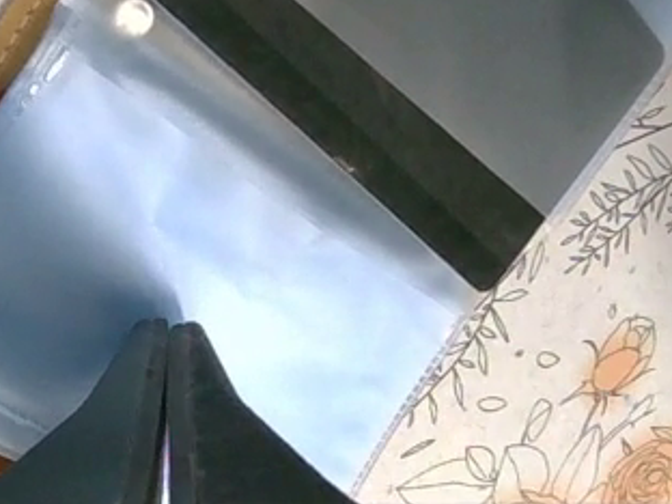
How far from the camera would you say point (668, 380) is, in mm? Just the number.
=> 228
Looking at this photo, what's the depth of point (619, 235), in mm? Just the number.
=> 205
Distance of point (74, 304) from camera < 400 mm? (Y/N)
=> Y
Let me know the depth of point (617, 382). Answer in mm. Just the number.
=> 220
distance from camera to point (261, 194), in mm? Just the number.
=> 151
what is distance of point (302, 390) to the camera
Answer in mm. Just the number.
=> 169
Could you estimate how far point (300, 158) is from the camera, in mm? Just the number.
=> 151
